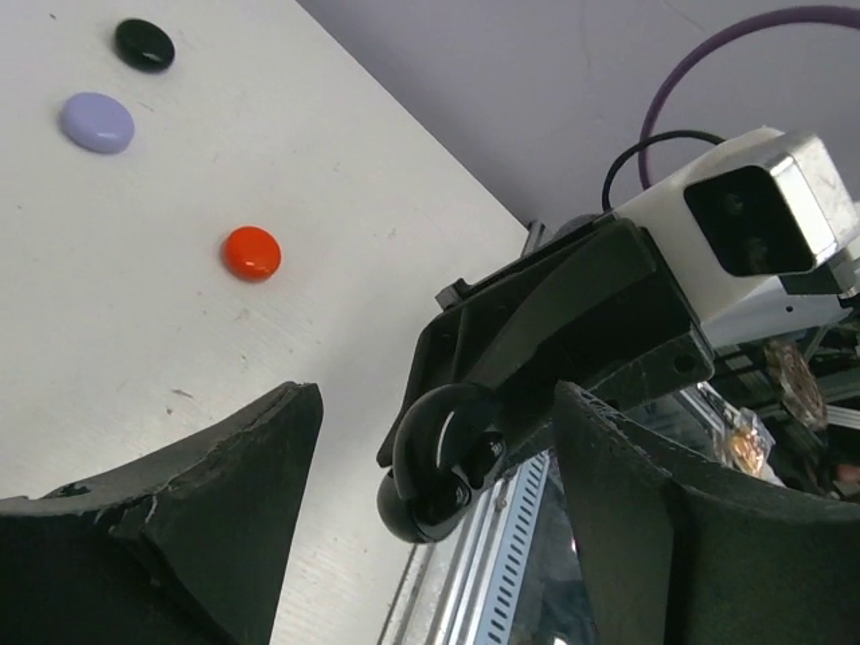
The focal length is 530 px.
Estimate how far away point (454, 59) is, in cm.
67.2
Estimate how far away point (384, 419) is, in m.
0.49
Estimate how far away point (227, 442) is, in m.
0.10
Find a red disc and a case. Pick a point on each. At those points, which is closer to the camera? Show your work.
Red disc: at (251, 251), depth ≈ 45.1 cm
Case: at (433, 470), depth ≈ 14.8 cm
Depths: 14.8 < 45.1
Closer to the camera: case
